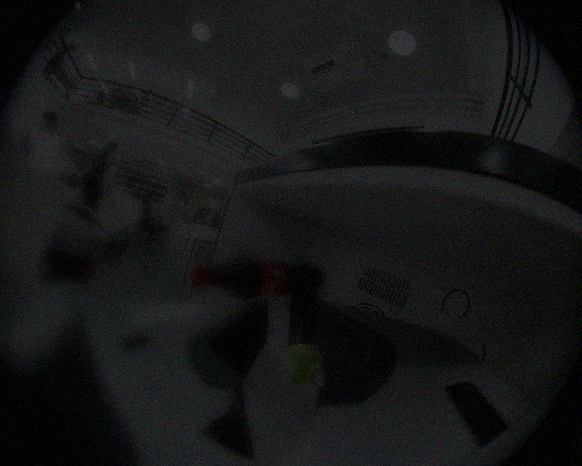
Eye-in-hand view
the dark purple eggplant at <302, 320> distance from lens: 0.4 feet.
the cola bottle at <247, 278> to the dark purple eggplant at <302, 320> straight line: 0.3 feet.
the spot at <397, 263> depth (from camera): 0.6 feet.
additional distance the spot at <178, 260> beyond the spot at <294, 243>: 5.9 feet.
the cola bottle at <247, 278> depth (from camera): 0.6 feet.
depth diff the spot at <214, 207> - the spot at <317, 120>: 4.0 feet.
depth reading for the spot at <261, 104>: 11.3 feet.
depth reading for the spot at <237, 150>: 12.1 feet.
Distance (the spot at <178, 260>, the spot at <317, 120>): 16.3 feet.
